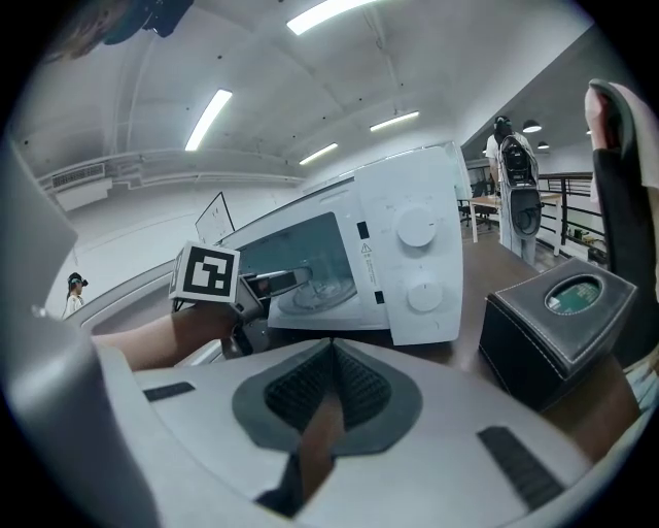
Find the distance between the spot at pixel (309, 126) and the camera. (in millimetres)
3532 millimetres
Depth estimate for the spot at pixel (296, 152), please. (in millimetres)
4502 millimetres
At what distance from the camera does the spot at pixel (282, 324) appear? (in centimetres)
34.2 centimetres
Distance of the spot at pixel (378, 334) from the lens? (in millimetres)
260 millimetres
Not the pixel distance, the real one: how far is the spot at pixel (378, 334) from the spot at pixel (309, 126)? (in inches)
207.1 inches
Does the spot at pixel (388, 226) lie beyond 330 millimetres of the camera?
No
